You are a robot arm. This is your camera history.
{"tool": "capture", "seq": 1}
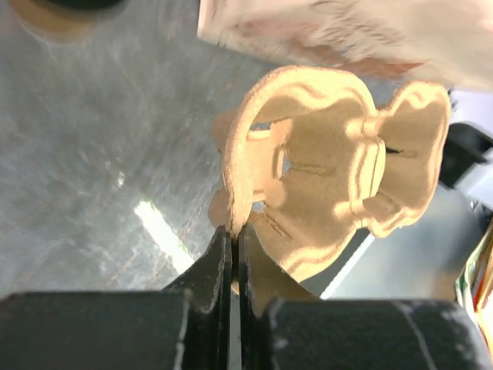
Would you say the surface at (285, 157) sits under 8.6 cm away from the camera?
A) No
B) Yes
A
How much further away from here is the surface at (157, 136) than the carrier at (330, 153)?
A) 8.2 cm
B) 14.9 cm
B
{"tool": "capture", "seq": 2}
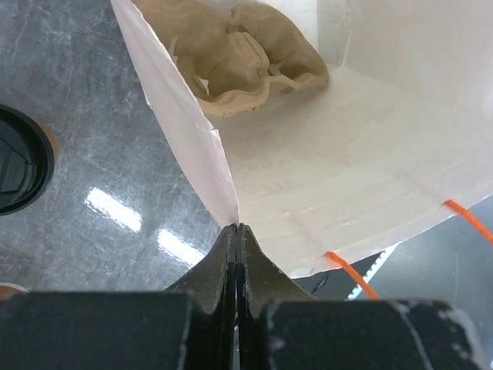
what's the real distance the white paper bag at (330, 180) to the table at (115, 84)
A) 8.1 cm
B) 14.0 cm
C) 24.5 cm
C
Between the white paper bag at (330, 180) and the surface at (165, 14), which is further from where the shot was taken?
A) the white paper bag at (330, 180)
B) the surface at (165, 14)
B
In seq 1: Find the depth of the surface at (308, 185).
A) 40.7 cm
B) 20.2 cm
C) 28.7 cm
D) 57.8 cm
B
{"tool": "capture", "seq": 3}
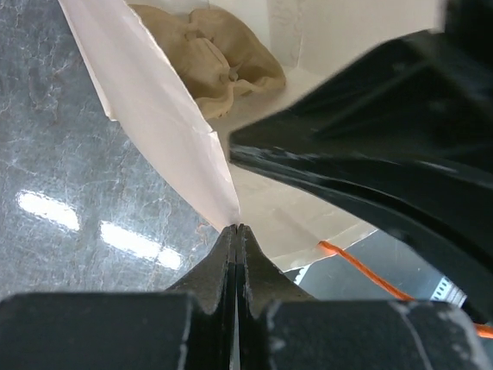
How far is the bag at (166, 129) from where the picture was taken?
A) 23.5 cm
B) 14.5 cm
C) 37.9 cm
B
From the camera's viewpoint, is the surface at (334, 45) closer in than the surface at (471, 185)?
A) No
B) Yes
A
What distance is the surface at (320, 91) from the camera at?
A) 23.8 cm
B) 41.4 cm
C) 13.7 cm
C
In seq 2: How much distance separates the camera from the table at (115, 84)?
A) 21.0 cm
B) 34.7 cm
B
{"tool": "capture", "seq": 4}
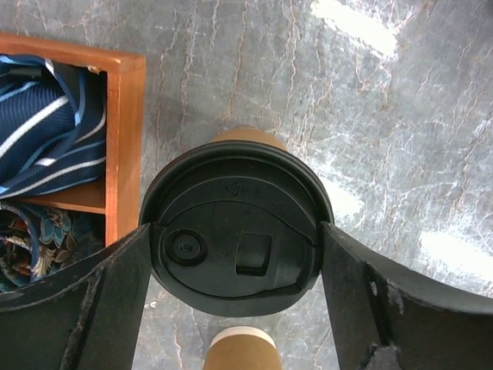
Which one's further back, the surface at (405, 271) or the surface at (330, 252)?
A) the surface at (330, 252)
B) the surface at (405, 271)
A
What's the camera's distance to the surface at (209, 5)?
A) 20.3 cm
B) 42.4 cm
A
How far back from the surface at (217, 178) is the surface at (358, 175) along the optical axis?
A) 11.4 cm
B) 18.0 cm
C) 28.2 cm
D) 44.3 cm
A
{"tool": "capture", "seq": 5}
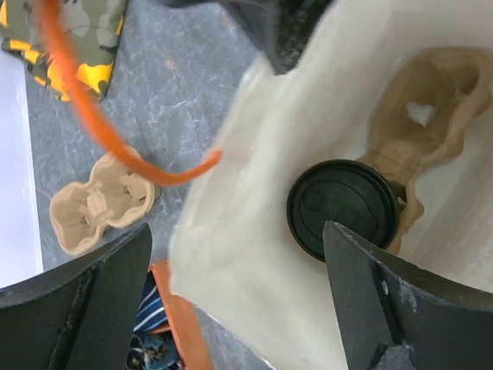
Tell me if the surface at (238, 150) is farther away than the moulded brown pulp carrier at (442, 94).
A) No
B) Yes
A
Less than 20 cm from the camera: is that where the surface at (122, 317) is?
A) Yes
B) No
A
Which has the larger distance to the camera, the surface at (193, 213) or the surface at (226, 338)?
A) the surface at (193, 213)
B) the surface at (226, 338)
B
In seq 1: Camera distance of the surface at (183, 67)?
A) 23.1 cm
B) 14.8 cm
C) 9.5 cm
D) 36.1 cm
D
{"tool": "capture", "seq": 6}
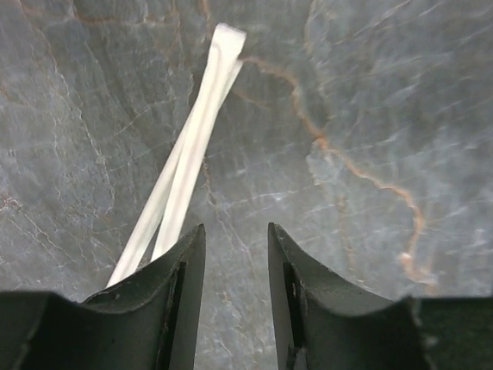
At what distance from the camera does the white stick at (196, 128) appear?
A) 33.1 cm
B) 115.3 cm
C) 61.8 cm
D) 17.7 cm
D
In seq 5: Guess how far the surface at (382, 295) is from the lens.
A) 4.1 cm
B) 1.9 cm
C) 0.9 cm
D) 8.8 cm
D
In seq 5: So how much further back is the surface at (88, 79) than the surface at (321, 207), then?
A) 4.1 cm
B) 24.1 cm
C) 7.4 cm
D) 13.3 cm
B
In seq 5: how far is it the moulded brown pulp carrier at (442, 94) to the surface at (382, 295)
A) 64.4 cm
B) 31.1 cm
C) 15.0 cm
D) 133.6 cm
B
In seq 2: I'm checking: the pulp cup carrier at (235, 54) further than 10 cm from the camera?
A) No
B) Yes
B
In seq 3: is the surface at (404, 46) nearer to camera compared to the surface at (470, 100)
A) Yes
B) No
B
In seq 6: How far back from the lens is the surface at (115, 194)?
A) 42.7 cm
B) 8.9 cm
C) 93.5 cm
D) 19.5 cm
D
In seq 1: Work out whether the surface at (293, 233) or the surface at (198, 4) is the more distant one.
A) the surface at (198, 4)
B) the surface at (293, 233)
A
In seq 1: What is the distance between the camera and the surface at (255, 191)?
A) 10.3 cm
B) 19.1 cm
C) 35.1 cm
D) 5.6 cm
B
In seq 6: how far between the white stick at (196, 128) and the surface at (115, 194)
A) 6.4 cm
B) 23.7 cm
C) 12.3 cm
A
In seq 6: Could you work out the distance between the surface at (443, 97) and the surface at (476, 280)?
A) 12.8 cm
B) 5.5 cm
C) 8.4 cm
A
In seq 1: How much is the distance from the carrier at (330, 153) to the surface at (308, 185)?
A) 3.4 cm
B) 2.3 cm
B
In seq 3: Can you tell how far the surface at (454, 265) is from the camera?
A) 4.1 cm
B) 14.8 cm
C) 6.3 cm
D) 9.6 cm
D
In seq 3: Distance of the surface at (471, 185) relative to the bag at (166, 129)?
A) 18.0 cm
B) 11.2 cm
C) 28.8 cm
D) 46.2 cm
B
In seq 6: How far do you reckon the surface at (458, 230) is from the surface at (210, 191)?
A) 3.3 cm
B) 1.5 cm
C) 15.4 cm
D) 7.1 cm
C
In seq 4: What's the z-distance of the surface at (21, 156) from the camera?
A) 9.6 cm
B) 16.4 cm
B
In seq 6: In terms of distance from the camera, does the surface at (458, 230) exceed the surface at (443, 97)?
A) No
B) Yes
B
